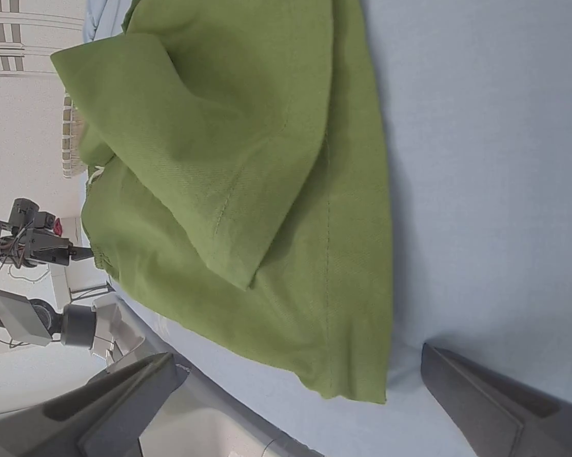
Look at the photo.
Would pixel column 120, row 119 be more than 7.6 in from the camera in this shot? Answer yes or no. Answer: No.
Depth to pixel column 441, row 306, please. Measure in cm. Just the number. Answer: 7.4
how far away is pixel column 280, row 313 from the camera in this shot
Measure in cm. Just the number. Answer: 10.5
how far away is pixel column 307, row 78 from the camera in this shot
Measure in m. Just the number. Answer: 0.092
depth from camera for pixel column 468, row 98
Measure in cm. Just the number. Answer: 6.1
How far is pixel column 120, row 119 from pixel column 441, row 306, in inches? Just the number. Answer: 6.0
